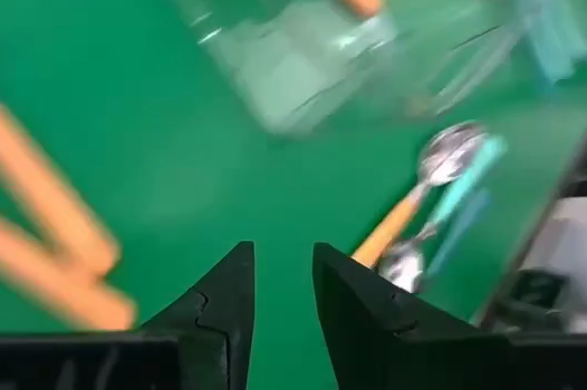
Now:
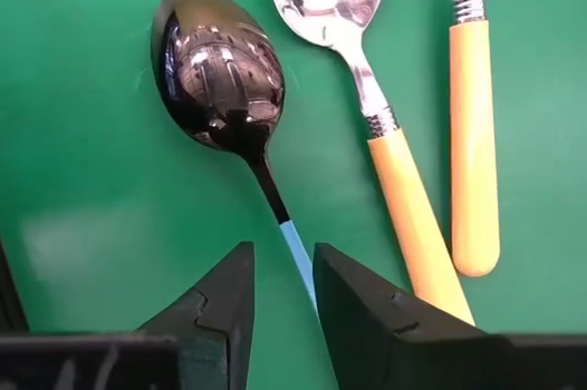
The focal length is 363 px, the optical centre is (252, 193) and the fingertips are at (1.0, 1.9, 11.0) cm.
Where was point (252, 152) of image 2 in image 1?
out of view
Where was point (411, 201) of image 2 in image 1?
[4, 251]
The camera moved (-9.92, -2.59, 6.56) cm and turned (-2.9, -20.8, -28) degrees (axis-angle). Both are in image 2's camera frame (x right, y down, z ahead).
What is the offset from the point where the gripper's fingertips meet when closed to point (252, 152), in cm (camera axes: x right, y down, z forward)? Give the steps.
Match in image 1: out of view, so can't triangulate
Depth by eye: about 12.1 cm
Right of the camera = (x - centre x) * depth / focal length = (252 - 252) * 12.1 / 363 = 0.0 cm
Down from the camera = (y - centre y) * depth / focal length = (152 - 193) * 12.1 / 363 = -1.4 cm
From the fingertips = (right, down, depth) - fingertips = (0.0, -1.4, 12.1) - (1.0, 1.9, 11.0) = (-1.0, -3.3, 1.1) cm
Would closing now pinch that exact spot? no
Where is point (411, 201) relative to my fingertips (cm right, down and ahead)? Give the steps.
Match in image 1: (4, 251)
Lens distortion: small
Corrected for the turn = (4, 251) rotated by (2.9, 20.8, 28) degrees = (166, 150)
Shift in x = 166 - 411 = -245 px
Pixels from centre = 166 - 252 = -86 px
Depth = (focal length * move right - pixels from centre * move ahead) / shift = (363 * (-9.92) - (-86) * 6.56) / (-245) = (-3600.96 - (-564.16)) / (-245) = -3036.8 / (-245) = 12.4 cm
Right of the camera = (x - centre x) * depth / focal length = (411 - 252) * 12.4 / 363 = 5.4 cm
Down from the camera = (y - centre y) * depth / focal length = (201 - 193) * 12.4 / 363 = 0.3 cm
From the fingertips = (right, down, depth) - fingertips = (5.4, 0.3, 12.4) - (1.0, 1.9, 11.0) = (4.4, -1.6, 1.4) cm
Would closing now pinch that exact spot? no
